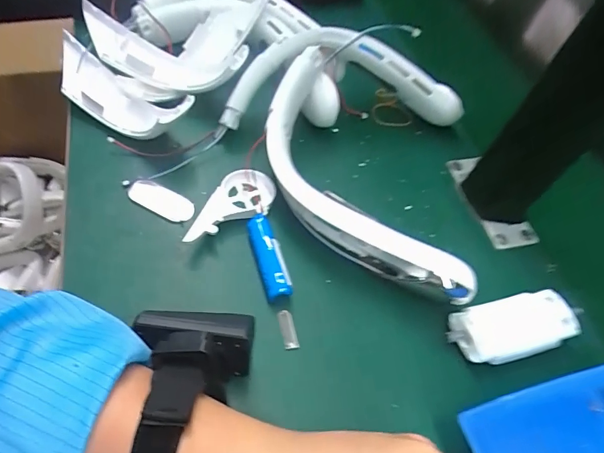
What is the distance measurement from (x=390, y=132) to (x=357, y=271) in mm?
198

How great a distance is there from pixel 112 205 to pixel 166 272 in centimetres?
8.6

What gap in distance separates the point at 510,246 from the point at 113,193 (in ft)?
1.15

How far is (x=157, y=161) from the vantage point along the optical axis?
1.276 feet

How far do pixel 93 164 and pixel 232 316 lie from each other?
220 mm

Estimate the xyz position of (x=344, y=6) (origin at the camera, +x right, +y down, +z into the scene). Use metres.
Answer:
(0.059, -0.307, 0.591)

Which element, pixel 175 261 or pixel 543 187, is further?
pixel 543 187

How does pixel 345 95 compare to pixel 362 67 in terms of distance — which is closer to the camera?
pixel 362 67

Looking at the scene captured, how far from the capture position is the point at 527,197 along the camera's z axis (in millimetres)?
380

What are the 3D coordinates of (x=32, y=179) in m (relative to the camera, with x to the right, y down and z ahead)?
(-0.714, -0.125, 1.051)

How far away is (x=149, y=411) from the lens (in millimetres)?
177

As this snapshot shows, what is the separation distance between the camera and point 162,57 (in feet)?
1.48

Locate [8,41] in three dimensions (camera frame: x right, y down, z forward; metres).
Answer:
(-0.658, -0.416, 0.887)

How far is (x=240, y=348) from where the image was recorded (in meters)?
0.24

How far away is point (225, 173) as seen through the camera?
388 mm

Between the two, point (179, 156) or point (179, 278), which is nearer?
point (179, 278)

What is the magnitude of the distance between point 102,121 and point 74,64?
0.259ft

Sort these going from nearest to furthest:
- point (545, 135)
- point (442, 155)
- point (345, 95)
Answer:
point (545, 135) → point (442, 155) → point (345, 95)

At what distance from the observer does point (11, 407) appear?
0.18m

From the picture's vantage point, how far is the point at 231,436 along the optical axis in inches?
7.30

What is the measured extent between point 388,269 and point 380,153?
6.66 inches

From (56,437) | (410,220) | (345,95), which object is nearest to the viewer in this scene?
(56,437)

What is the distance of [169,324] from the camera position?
0.24 metres
